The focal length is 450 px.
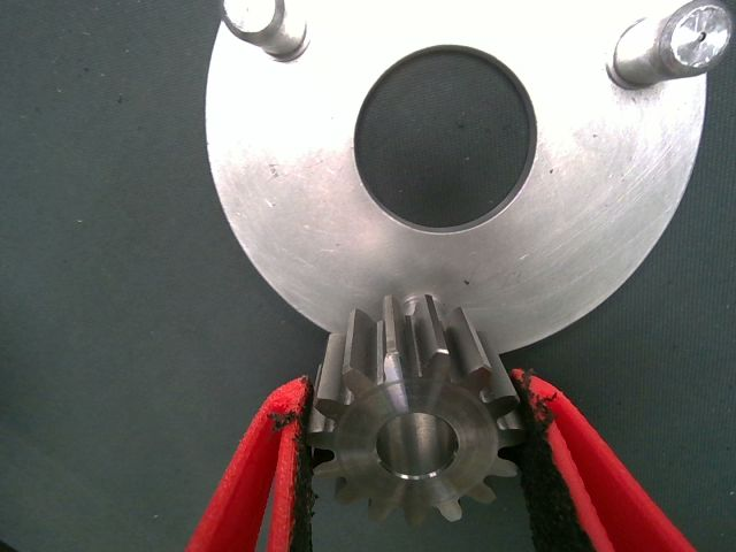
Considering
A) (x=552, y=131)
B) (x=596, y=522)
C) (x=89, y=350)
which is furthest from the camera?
(x=89, y=350)

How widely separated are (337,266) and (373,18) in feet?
0.223

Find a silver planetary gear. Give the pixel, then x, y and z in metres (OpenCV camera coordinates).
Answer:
(411, 428), at (0.008, 0.027, 0.083)

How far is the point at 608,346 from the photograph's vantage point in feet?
0.481

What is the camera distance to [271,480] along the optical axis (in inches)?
3.08

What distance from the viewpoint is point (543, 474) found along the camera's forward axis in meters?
0.075

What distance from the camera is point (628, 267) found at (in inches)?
5.09

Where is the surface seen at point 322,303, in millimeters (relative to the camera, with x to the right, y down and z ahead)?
(-15, 6, 141)

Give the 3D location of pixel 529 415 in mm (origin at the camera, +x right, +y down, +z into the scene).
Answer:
(29, 24, 80)

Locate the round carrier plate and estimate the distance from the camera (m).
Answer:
[289,231], 0.134 m

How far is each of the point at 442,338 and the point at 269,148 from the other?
3.06 inches

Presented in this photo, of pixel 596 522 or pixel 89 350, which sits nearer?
pixel 596 522

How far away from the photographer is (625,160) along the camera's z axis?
0.392 feet

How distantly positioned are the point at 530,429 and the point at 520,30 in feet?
0.317

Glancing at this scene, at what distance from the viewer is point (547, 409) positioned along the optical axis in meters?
0.078

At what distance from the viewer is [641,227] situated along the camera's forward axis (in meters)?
0.125

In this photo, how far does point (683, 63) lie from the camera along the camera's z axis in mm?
90

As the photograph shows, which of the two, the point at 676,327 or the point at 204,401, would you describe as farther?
the point at 204,401

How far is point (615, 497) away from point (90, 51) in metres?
0.168
